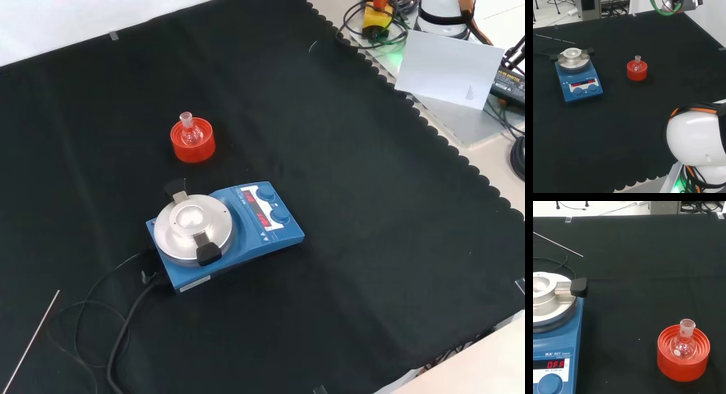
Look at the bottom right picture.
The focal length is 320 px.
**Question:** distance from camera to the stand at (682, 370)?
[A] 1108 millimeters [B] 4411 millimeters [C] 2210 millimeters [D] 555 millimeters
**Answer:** D

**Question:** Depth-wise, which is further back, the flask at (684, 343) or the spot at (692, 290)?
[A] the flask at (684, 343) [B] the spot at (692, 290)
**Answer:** B

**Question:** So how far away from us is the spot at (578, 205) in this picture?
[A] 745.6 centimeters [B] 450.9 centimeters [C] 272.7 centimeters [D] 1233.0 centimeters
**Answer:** C

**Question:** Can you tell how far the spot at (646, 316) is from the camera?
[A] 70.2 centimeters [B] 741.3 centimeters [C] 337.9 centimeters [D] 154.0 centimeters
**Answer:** A

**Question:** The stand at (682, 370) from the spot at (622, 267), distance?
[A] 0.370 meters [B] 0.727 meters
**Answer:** A

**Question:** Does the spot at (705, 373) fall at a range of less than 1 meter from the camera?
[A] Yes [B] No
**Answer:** A

